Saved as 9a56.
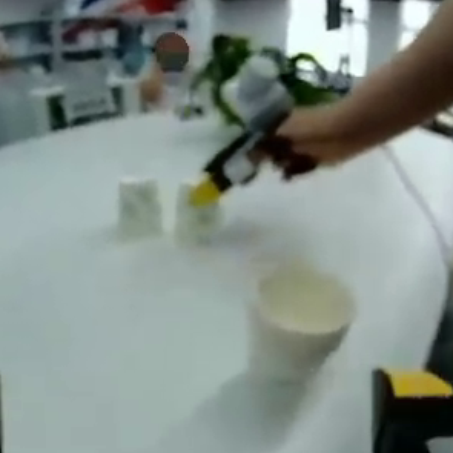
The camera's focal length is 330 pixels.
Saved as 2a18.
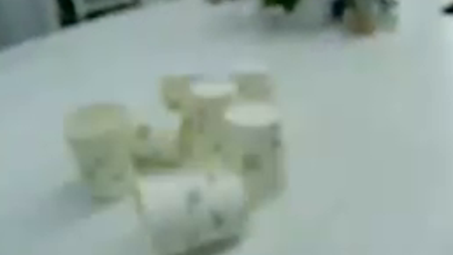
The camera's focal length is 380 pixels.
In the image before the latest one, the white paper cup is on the left.
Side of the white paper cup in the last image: left.
